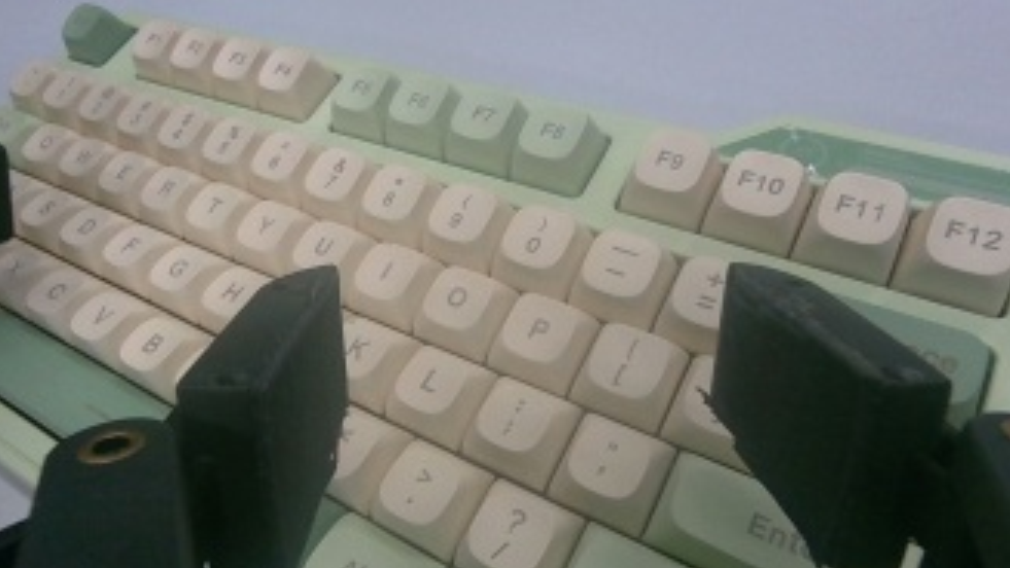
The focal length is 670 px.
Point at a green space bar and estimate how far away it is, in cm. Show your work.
Location: (29, 368)
Opposite edges: (34, 422), (77, 350)
Size in the image = sqrt((77 - 34)^2 + (422 - 350)^2) = 84 px
Physical size ≈ 1.9 cm
Distance from the camera = focal length * physical size / size in the image = 670 * 1.9 / 84 = 15.2 cm
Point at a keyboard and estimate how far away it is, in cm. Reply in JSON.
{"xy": [554, 544], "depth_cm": 11.2}
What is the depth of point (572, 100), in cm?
21.8
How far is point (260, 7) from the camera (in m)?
0.287
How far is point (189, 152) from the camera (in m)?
0.186
